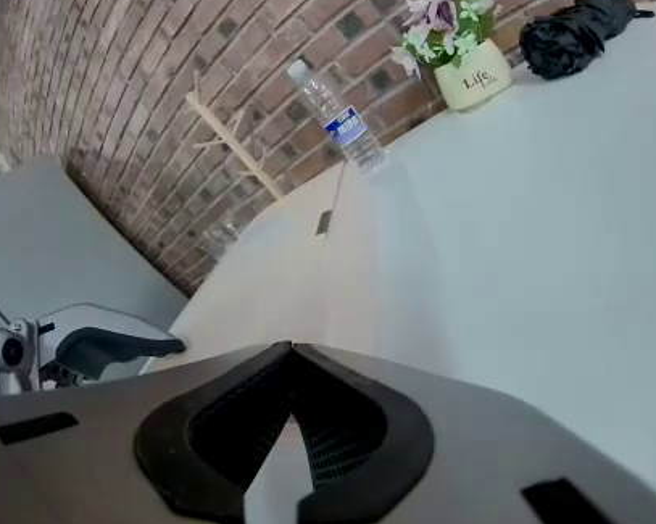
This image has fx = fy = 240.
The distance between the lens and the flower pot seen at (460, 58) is 0.245m.
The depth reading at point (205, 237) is 0.707m.
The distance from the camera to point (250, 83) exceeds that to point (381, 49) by 0.061m.
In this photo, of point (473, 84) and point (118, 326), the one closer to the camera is point (118, 326).
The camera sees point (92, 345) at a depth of 0.132m.
